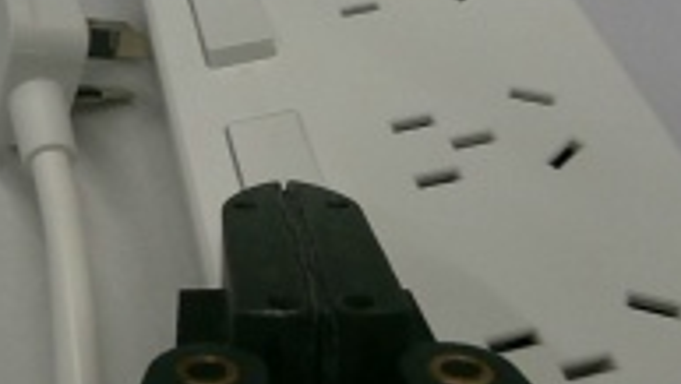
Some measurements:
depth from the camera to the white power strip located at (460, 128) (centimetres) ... 14.4
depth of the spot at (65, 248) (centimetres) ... 12.6
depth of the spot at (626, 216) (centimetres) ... 13.5
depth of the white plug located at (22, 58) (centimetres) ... 14.1
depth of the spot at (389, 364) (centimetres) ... 8.0
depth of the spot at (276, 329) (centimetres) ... 7.9
